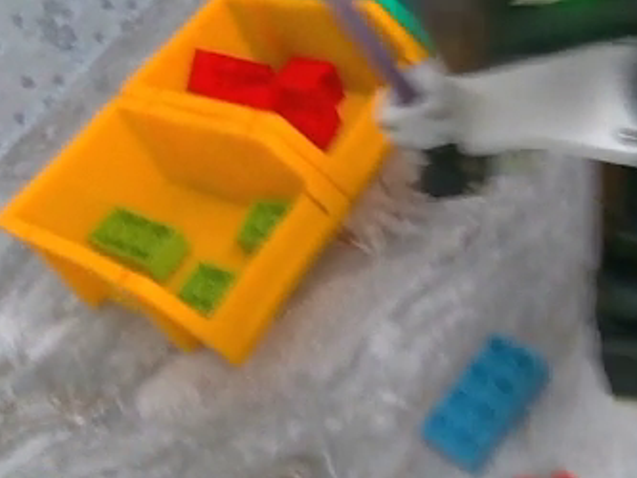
please estimate depth for the spot at pixel (x=616, y=249)
Roughly is fine. Tell me briefly.
Its depth is about 20 centimetres.
please estimate depth for the spot at pixel (x=2, y=274)
Roughly is fine. Tell me briefly.
Its depth is about 56 centimetres.
please estimate depth for the spot at pixel (x=104, y=312)
Roughly is fine. Tell me briefly.
Its depth is about 50 centimetres.
please estimate depth for the spot at pixel (x=278, y=285)
Roughly is fine. Tell me briefly.
Its depth is about 42 centimetres.
